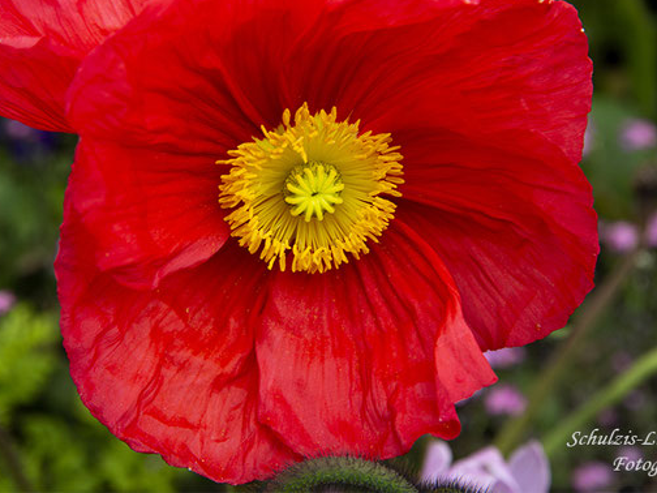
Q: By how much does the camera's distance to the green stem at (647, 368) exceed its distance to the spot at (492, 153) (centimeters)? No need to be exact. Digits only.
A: 8
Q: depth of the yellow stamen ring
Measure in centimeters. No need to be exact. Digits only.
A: 23
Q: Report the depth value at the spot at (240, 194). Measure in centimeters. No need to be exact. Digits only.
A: 22
